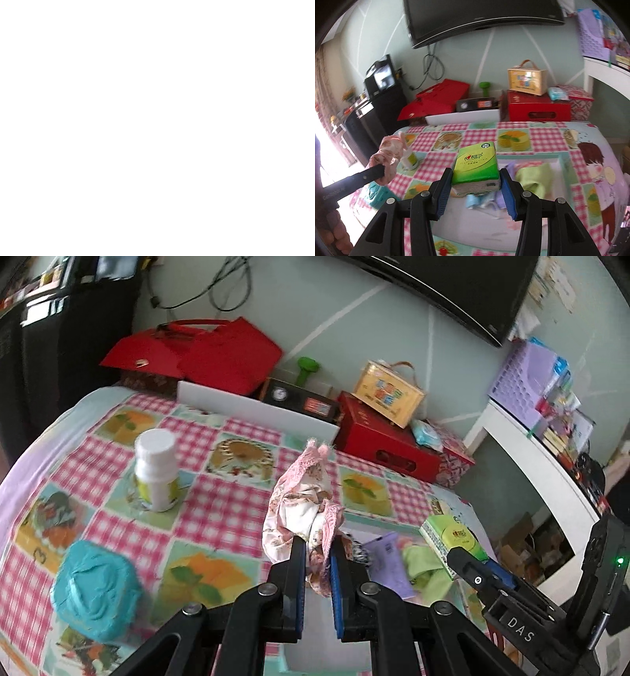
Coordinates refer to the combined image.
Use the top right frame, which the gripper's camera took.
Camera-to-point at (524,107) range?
Roughly 521 mm

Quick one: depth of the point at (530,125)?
Roughly 436 mm

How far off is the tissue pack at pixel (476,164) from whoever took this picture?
Roughly 121 mm

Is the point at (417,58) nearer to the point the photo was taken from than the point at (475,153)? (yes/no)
No

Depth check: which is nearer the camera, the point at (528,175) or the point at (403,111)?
The point at (528,175)

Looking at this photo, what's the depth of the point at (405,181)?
Roughly 343 mm

